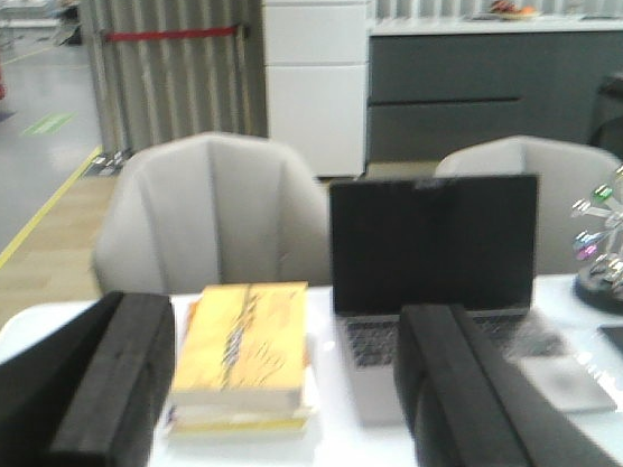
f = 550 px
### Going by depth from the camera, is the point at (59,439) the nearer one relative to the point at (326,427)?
yes

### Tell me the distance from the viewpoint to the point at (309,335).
I'd estimate 78.3 centimetres.

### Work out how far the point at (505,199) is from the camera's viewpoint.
78.3 centimetres or so.

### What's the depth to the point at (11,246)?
It's 266.1 centimetres away.

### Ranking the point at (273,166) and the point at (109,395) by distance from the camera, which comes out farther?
The point at (273,166) sits farther back.

